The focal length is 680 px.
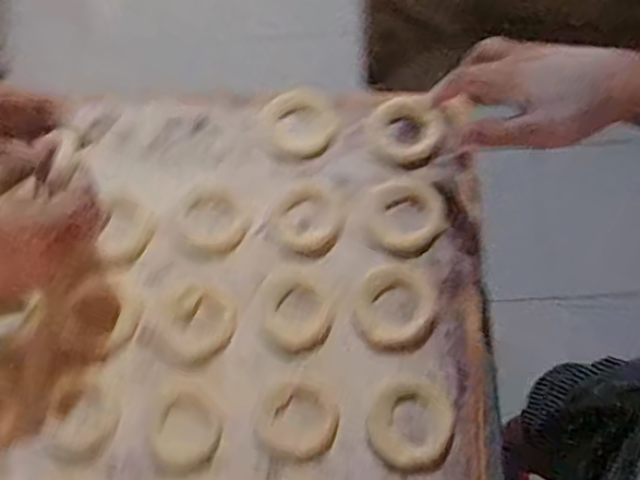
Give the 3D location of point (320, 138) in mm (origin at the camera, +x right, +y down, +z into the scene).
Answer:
(0, -92, 615)

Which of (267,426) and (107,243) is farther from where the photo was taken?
(107,243)

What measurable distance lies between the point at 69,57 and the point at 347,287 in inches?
75.80

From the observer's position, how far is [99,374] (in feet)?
1.776

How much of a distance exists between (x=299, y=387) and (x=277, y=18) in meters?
1.924

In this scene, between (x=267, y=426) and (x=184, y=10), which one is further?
(x=184, y=10)

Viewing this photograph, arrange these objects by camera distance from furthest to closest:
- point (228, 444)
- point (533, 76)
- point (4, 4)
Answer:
point (4, 4) > point (228, 444) > point (533, 76)

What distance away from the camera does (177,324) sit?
556mm

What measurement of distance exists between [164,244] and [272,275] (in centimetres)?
9.7

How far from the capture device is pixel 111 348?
1.802 ft

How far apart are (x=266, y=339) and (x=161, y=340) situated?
0.279ft

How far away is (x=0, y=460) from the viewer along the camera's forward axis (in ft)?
1.695

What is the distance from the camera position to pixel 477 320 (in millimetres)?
549

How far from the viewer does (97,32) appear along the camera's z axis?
2210mm

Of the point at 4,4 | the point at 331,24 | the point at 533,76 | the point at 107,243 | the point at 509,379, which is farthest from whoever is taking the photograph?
the point at 331,24

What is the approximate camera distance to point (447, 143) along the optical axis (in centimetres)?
61.2

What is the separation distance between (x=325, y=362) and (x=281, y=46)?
6.420 ft

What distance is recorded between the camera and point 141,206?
0.591 metres

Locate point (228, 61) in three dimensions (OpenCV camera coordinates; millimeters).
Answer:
(-321, -624, 2392)

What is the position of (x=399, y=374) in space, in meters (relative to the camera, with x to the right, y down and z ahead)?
(0.061, 0.104, 0.526)

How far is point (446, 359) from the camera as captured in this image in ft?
1.748

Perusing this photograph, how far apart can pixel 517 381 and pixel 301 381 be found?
0.574 m

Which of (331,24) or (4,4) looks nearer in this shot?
(4,4)
